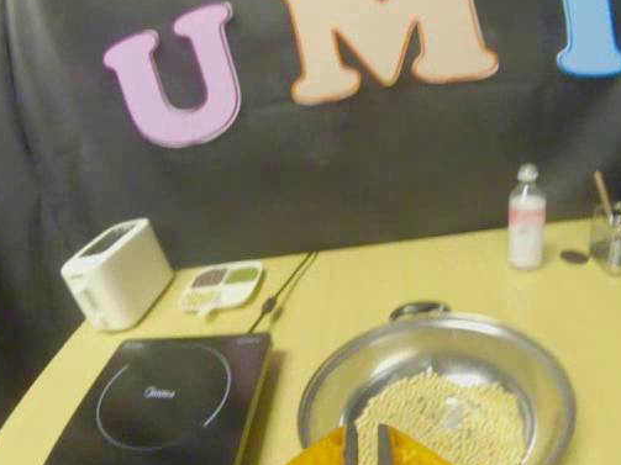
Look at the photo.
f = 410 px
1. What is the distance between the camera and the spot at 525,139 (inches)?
26.7 in
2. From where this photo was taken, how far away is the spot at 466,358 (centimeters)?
42.8 cm
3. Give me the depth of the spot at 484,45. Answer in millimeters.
603 mm
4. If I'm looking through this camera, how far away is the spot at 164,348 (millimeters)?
516 mm
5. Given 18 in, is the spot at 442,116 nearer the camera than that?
No
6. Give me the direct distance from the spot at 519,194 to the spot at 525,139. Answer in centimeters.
17.5 cm
